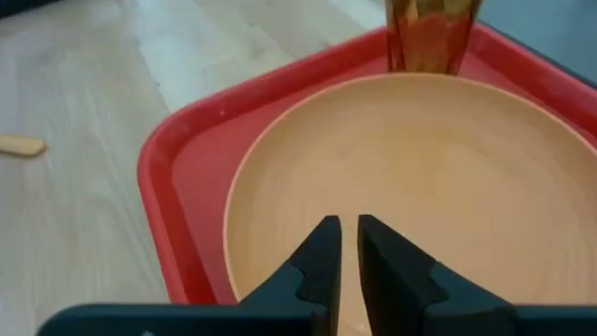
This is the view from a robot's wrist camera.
[request] The tray near (199, 143) is on the left or the right of the end effector? Answer in a sentence.
[reply] For alignment with the tray near (199, 143), the direction of travel is left.
[request] Robot self-check: advance 10cm in gripper direction; still short of the tray near (199, 143)?
[reply] yes
